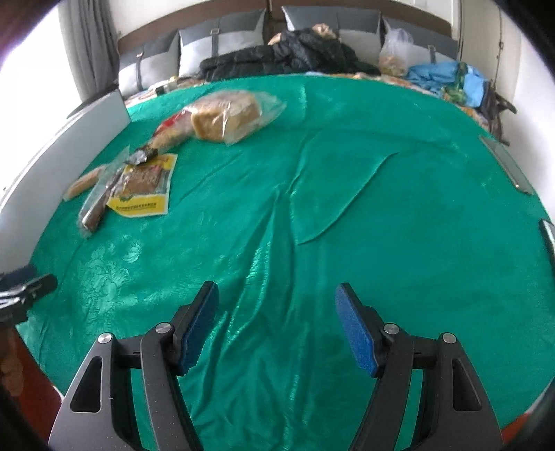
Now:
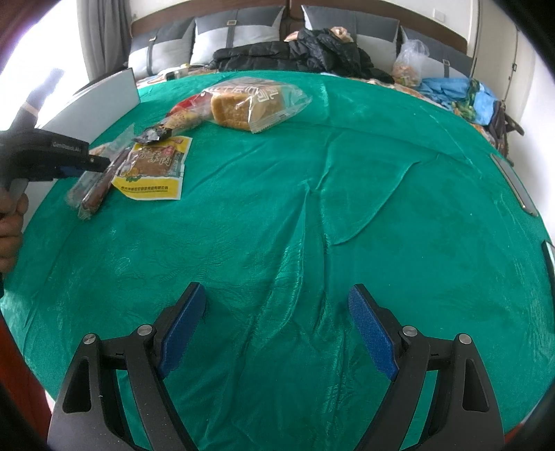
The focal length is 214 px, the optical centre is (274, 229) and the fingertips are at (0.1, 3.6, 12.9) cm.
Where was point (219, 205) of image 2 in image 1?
[199, 216]
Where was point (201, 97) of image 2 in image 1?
[182, 115]
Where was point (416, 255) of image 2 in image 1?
[388, 246]
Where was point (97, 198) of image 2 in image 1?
[95, 218]
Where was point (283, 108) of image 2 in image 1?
[257, 118]
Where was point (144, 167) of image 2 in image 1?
[135, 187]
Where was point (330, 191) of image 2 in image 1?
[299, 193]
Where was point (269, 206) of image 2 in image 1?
[243, 212]
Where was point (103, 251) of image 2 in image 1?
[105, 265]
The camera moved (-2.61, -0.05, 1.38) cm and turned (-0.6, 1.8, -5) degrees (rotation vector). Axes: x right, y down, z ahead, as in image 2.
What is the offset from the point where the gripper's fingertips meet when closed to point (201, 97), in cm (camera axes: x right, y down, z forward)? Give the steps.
Match in image 1: (182, 115)
Lens distortion: too large to triangulate
Estimated depth: about 22.2 cm
Right of the camera: about -9.3 cm
Down from the camera: about -16.8 cm
Offset = (right, down, depth) - fingertips = (-9.3, -16.8, 22.2) - (0.1, 3.6, 12.9) = (-9.4, -20.4, 9.3) cm
If I closed now, would that point be between the fingertips? no
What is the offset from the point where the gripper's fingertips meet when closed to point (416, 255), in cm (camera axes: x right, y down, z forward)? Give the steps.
Match in image 1: (388, 246)
Lens distortion: too large to triangulate
Estimated depth: about 13.2 cm
Right of the camera: about 10.4 cm
Down from the camera: about 1.9 cm
Offset = (right, down, depth) - fingertips = (10.4, 1.9, 13.2) - (0.1, 3.6, 12.9) = (10.3, -1.7, 0.3) cm
If I closed now, would that point be between the fingertips? no
